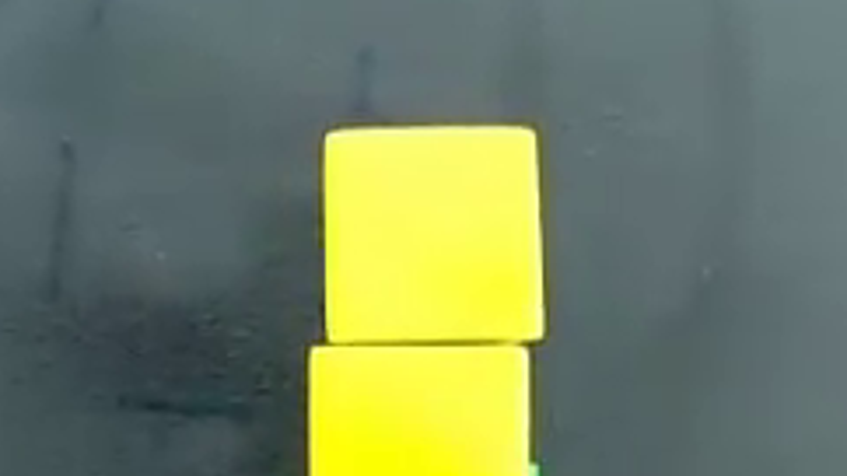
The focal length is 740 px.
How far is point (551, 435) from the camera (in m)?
0.191
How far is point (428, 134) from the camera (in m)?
0.104
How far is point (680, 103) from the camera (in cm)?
19.5
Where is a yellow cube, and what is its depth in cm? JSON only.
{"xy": [428, 208], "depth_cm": 10.3}
